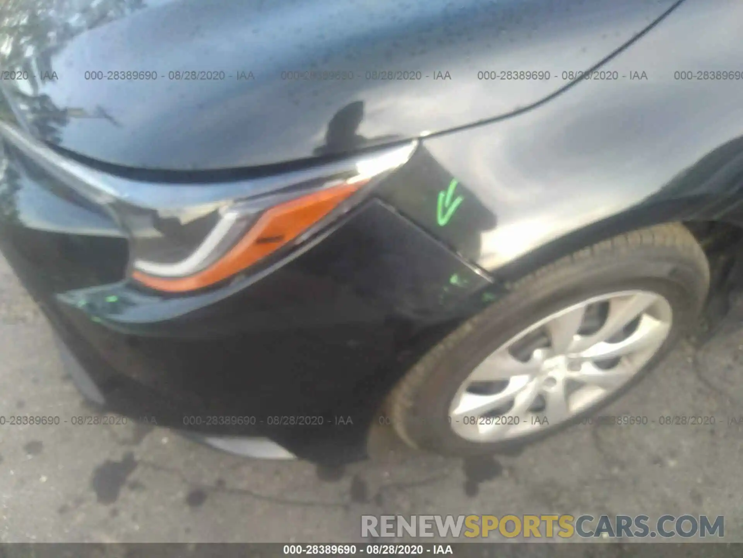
The overall length of the orange turn signal lens at (259,238) works out to 0.34 metres.
At its longest, the silver wheel spokes at (560,367) measures roughly 0.46 metres.
The estimated depth of the tire at (536,303) from the camera is 1.58 metres.
Comparing the front wheel at (555,346) and the orange turn signal lens at (259,238), the more distant object is the front wheel.
The longest measurement of the front wheel at (555,346) is around 0.63 metres.
In the real world, the longest dimension of the tire at (536,303) is about 0.60 metres.
